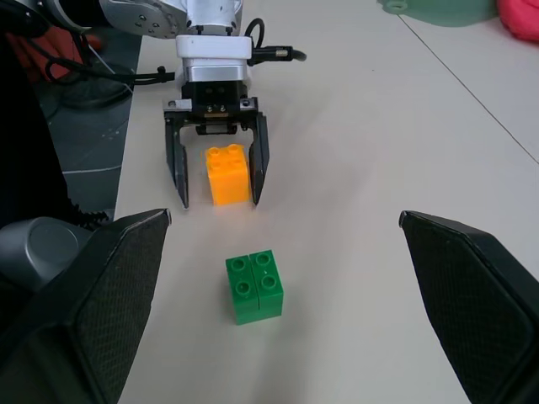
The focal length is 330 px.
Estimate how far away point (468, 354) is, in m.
0.069
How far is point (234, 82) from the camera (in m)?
0.245
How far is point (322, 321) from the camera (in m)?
0.217
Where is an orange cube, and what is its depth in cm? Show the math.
Position in the image: (225, 162)
Edges: (224, 148), (233, 202)
Size in pixels = sqrt((233 - 224)^2 + (202 - 148)^2) = 55 px
True size: about 4.5 cm
Depth = focal length * true size / size in pixels = 330 * 4.5 / 55 = 27.0 cm
